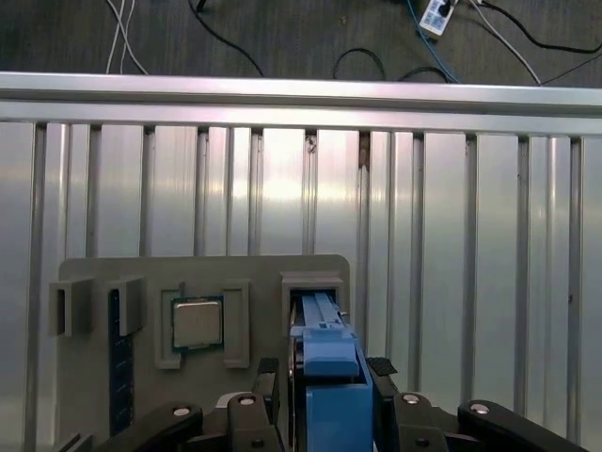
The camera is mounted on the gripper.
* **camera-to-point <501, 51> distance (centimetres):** 113.8
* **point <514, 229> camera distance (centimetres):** 27.9
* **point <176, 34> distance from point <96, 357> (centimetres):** 112.3
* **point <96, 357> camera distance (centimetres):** 26.3
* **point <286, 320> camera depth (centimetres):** 23.8
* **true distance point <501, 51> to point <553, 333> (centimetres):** 115.0
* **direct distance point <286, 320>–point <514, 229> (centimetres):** 18.4
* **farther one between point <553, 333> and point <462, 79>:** point <462, 79>
